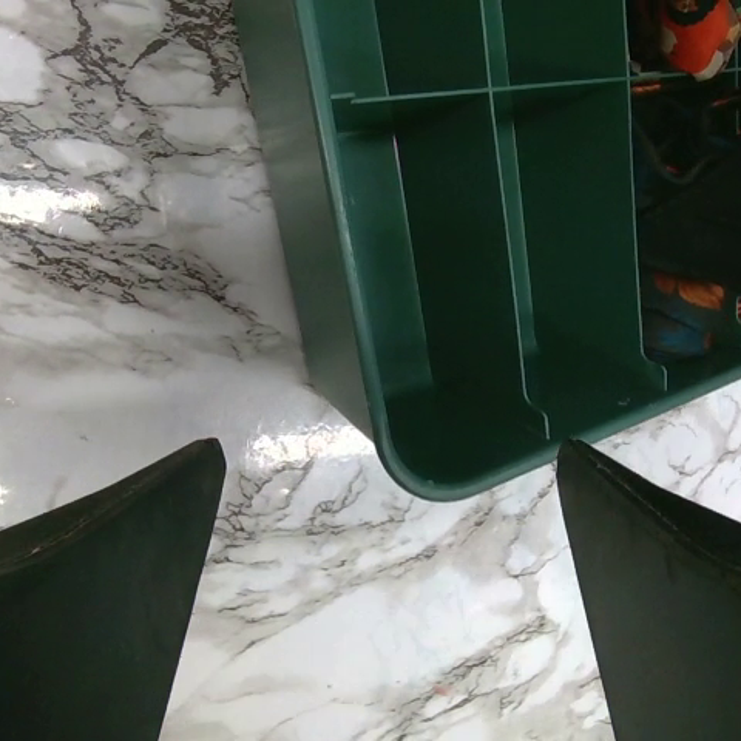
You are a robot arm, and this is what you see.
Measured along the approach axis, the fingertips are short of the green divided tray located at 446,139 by 0.12m.
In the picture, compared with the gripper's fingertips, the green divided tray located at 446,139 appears higher.
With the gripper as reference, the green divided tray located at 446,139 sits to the right.
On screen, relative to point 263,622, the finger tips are higher.
